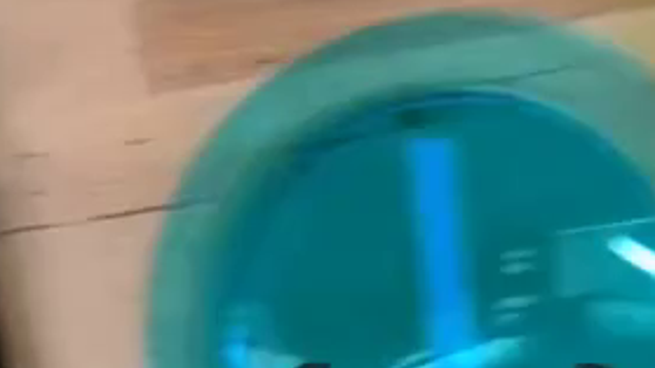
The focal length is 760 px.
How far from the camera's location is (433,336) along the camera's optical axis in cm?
19.3

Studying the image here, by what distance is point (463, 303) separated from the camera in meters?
0.193

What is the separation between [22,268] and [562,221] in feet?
0.454

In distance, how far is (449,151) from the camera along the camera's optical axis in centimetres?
19.3

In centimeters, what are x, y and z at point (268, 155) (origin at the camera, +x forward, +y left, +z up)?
(19.5, 1.4, 0.7)

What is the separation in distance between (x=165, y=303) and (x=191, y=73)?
58 millimetres

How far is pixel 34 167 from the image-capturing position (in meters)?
0.199

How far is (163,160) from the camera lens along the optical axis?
197 mm

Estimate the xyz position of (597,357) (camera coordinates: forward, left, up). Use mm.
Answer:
(190, -71, -45)

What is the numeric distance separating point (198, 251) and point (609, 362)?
11.0 cm

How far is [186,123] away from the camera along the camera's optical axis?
0.196m

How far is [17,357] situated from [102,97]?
7.1cm

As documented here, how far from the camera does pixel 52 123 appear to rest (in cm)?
19.8

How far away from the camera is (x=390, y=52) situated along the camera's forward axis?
0.633 feet

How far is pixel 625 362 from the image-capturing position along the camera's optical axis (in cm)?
19.0

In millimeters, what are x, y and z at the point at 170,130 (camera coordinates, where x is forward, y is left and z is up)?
(197, 39, 13)

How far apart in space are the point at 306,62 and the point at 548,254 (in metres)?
0.078
